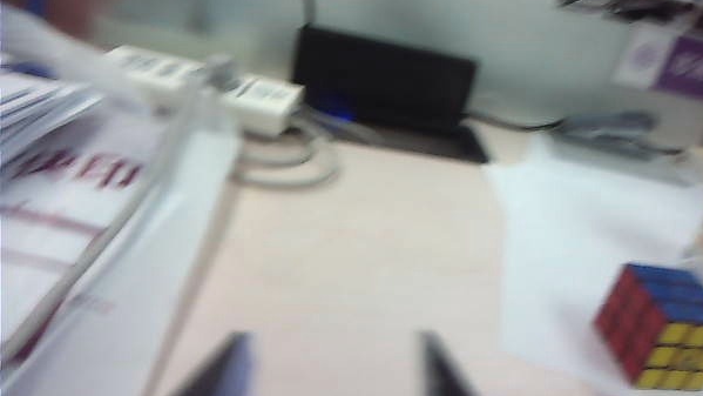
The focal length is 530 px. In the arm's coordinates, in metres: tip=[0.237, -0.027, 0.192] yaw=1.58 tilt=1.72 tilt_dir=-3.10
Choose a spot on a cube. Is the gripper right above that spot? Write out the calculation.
Cube: pixel (663, 326)
Spot straight below the gripper: below the image
Gap right in the image: about 0.209 m
Gap up in the image: about 0.197 m
Image right, in the arm's axes = (cos(yaw), sin(yaw)) = (cos(1.58), sin(1.58)) = (-0.009, 1.000)
Image up, in the arm's axes = (-sin(yaw), cos(yaw)) = (-1.000, -0.009)
Move = gap right * image right + gap up * image up = 0.209 * (-0.009, 1.000) + 0.197 * (-1.000, -0.009) = (-0.199, 0.207) m
Target = tip + move = (0.237, -0.027) + (-0.199, 0.207) = (0.038, 0.180) m
Distance to move = sqrt((-0.199)^2 + 0.207^2) = 0.287 m
Lined up (within 0.02 m)? 0.287 >= 0.02, so no
